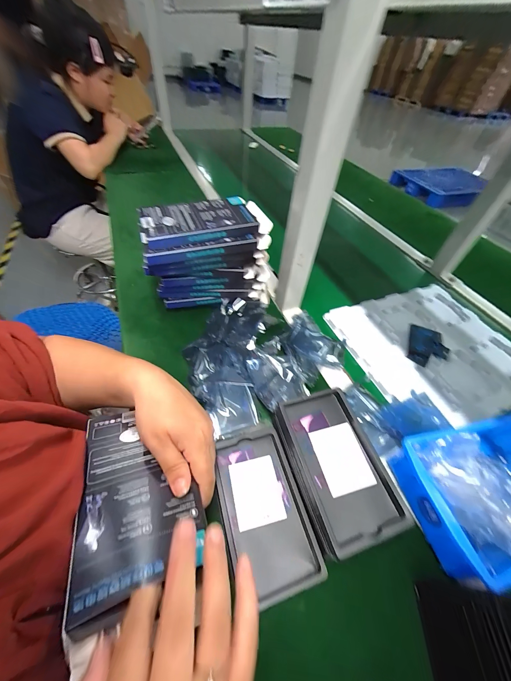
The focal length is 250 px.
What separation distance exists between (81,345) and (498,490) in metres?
0.531

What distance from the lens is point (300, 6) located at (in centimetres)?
33.6

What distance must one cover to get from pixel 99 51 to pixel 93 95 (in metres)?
0.132

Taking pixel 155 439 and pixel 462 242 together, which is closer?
pixel 155 439

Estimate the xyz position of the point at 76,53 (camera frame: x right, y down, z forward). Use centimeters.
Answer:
(-73.8, -118.5, 103.4)

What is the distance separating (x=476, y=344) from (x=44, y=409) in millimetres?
688

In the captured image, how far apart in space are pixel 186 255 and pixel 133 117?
3.794 ft

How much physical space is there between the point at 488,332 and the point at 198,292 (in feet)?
1.959

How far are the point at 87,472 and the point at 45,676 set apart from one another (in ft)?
0.379

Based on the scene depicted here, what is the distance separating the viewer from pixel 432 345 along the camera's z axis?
0.466m

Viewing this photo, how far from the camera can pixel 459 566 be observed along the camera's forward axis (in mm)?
255

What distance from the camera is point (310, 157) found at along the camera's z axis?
0.333m

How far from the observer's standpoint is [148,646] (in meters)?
0.138

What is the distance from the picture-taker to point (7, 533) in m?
0.160

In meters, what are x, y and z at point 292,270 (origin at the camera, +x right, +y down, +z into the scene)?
(0.065, -0.123, 0.441)

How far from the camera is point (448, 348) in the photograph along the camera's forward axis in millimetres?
473

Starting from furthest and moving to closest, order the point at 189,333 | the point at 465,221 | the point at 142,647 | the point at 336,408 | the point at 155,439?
the point at 465,221 → the point at 189,333 → the point at 336,408 → the point at 155,439 → the point at 142,647

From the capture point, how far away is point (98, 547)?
182mm

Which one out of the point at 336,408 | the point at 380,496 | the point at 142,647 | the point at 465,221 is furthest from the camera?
the point at 465,221

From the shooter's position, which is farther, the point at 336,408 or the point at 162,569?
the point at 336,408

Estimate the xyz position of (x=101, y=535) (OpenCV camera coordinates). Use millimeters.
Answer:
(-116, 146, 188)

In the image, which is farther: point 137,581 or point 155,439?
point 155,439

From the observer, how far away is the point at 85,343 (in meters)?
0.329
